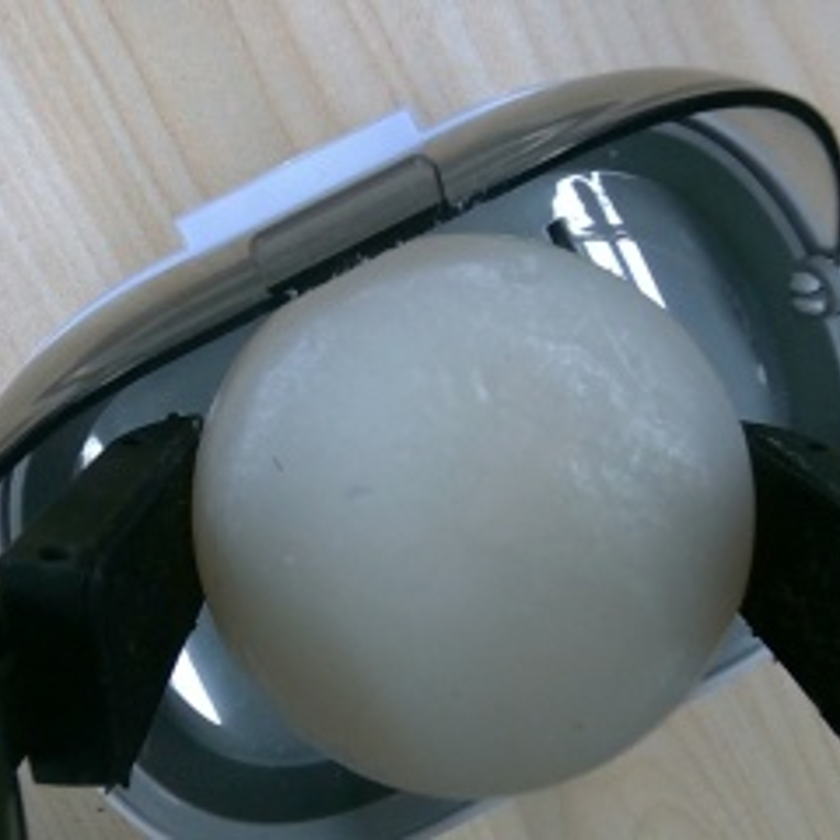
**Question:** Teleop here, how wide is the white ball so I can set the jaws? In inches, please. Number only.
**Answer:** 2.3

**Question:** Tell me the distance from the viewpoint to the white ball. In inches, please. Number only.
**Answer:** 3.0

